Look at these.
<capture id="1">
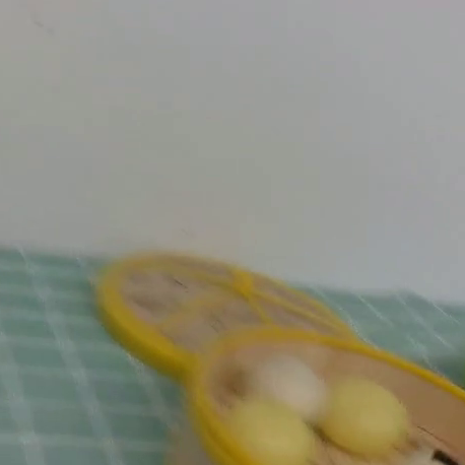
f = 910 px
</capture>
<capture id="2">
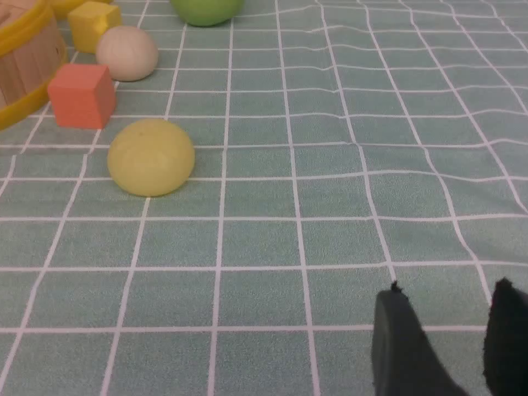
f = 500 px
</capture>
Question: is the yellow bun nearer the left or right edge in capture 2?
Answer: Left

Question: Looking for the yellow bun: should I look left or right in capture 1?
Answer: Right

